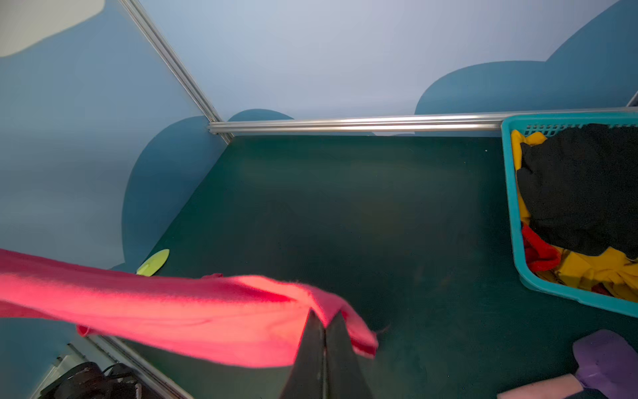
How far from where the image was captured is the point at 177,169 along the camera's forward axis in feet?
2.706

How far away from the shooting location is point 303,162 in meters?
0.753

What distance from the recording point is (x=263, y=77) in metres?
0.685

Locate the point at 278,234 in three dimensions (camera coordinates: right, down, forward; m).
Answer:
(-0.110, 0.112, 0.616)

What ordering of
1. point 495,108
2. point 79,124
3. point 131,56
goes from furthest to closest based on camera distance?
point 131,56, point 79,124, point 495,108

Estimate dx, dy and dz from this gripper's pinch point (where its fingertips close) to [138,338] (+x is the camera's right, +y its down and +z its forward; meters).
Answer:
(-0.109, 0.034, 0.043)

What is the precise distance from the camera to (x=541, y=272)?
0.349 meters

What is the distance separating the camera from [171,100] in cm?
78.6

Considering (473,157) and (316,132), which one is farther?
(316,132)

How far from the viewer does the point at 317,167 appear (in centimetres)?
71.7

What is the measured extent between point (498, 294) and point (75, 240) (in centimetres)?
99.8

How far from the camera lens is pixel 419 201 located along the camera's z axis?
1.793 feet

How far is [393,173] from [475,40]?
1.012 feet

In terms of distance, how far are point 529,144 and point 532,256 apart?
26.2cm

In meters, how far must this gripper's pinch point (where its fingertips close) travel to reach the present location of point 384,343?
0.397

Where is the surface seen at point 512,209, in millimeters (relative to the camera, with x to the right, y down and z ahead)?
(329, 30, 379)

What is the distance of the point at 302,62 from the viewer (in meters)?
0.604

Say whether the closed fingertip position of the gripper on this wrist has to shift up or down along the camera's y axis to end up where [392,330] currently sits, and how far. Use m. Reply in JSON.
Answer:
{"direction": "down", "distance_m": 0.192}

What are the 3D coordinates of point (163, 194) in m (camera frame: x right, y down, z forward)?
(-0.545, 0.010, 0.788)

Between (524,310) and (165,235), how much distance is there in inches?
37.01

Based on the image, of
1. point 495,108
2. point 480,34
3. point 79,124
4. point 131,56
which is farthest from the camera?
point 131,56

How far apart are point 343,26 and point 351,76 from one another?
11.1 cm

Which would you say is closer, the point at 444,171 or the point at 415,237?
the point at 415,237

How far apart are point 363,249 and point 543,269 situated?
29.8cm

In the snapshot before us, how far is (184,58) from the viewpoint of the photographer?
731mm

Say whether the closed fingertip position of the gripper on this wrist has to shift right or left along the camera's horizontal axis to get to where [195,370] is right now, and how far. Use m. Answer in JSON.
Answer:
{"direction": "left", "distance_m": 0.261}

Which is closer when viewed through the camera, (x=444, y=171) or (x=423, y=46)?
(x=423, y=46)
